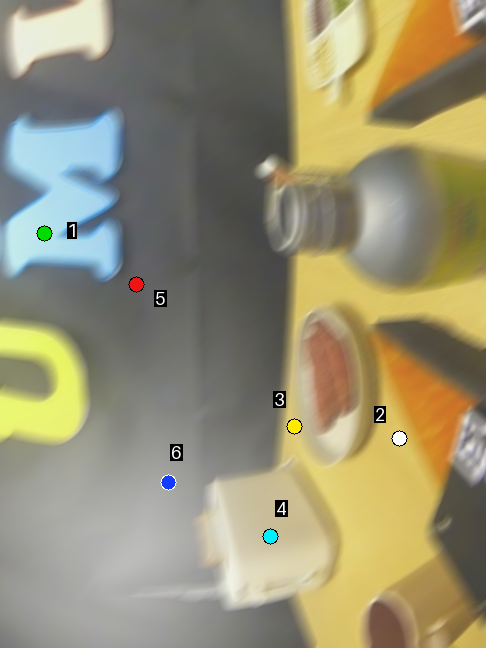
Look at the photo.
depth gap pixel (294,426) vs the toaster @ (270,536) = 14.3 centimeters.
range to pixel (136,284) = 71.8 centimeters.
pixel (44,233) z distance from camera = 66.6 centimeters.
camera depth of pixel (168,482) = 84.6 centimeters.
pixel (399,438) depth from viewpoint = 33.4 centimeters.
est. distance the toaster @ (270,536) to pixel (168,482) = 42.4 centimeters.
